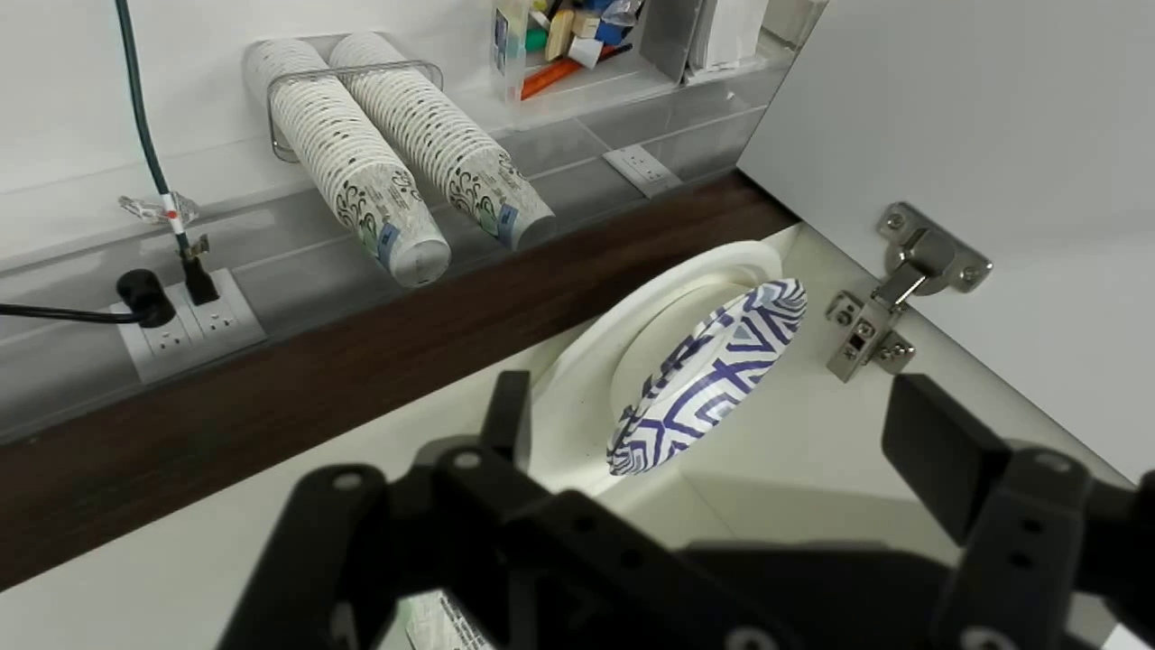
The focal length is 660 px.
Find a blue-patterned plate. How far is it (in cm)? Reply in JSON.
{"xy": [668, 427], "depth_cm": 43.0}
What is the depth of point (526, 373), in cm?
15.3
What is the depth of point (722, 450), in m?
0.56
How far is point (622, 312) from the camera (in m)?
0.29
